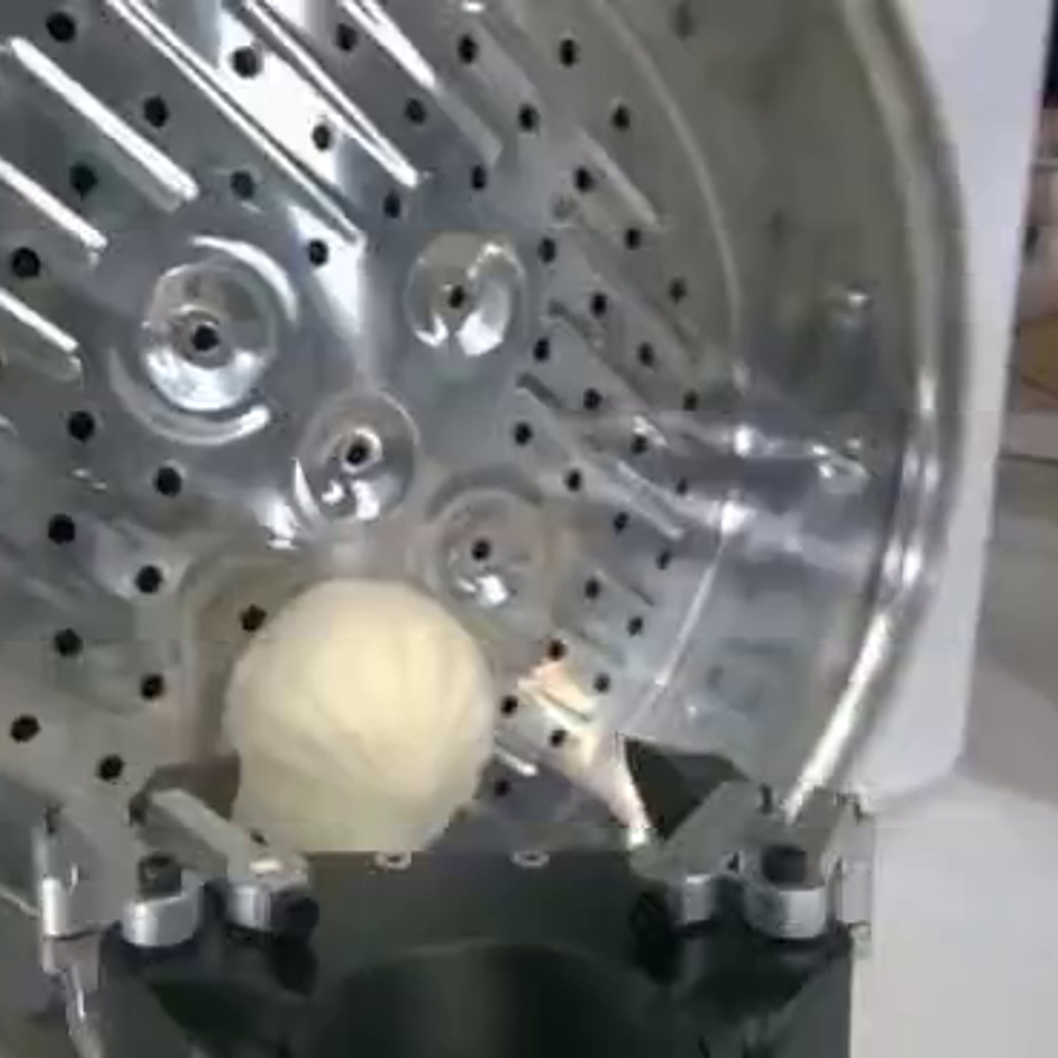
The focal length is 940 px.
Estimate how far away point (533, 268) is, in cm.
26.5
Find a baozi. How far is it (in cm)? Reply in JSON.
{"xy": [352, 711], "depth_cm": 22.3}
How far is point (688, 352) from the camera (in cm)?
29.8
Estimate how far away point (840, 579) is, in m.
0.273
